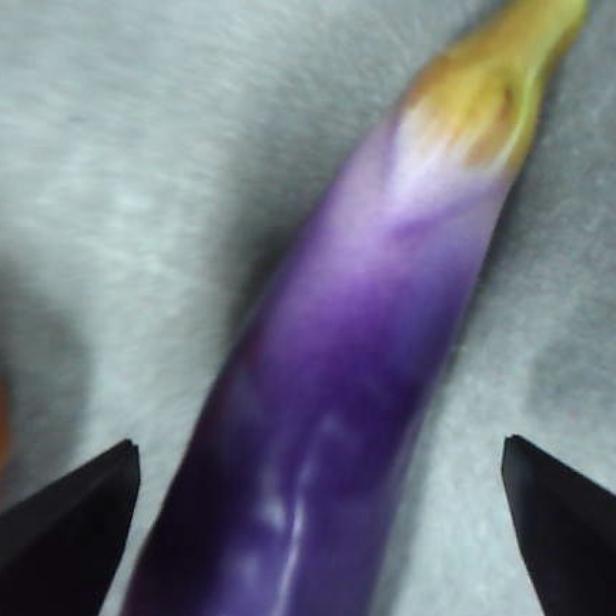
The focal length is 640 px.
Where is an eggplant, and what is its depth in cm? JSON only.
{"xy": [260, 556], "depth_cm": 9.3}
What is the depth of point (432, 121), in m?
0.101
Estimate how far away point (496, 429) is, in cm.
13.9
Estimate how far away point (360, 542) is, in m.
0.102
